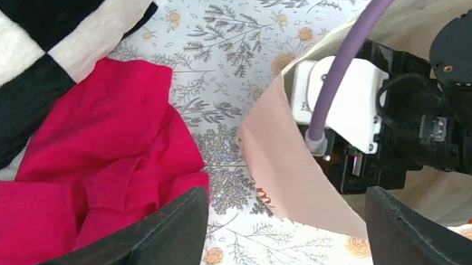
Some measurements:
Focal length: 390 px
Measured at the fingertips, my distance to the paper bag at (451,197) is 9.1 inches.
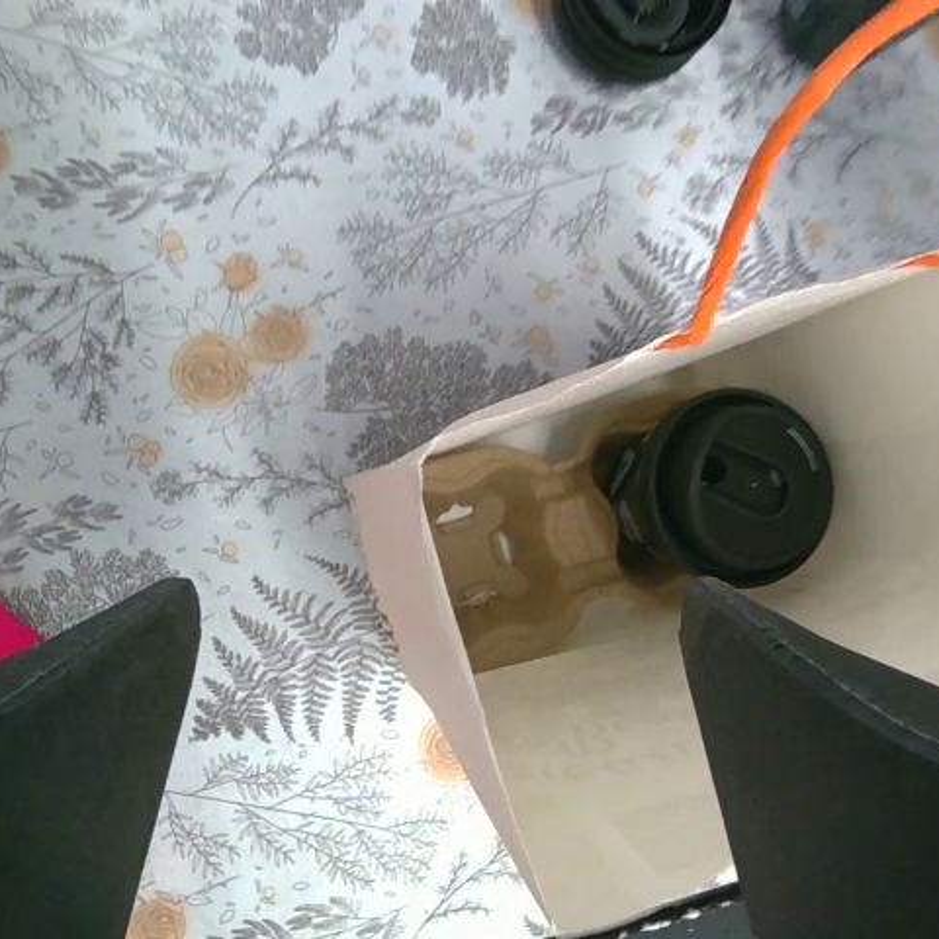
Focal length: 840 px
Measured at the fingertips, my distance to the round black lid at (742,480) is 9.5 inches.
